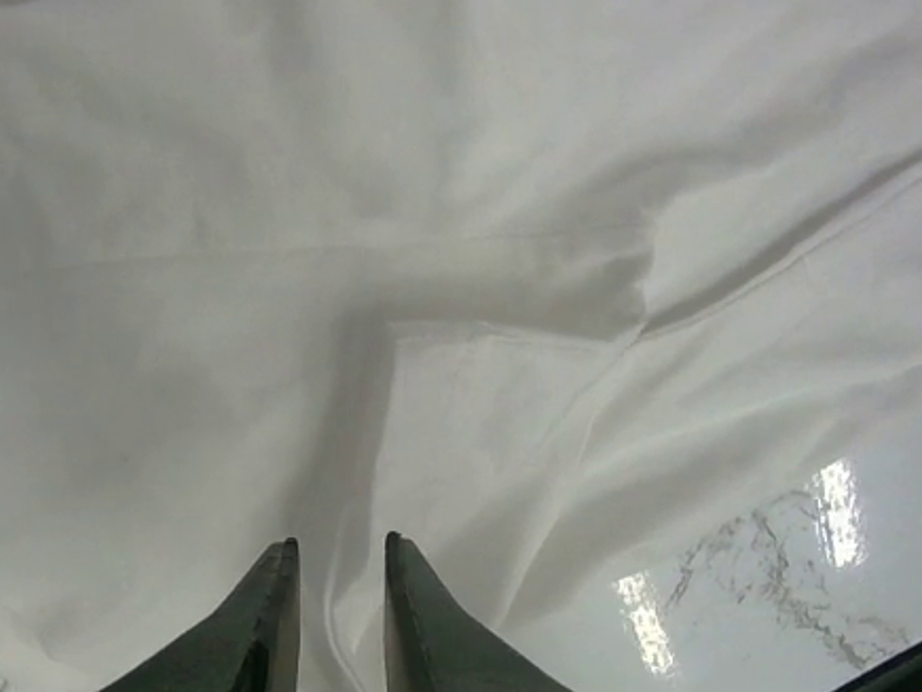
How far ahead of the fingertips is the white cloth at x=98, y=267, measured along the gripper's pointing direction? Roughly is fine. 7 centimeters
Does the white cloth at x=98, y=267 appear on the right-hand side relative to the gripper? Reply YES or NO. NO
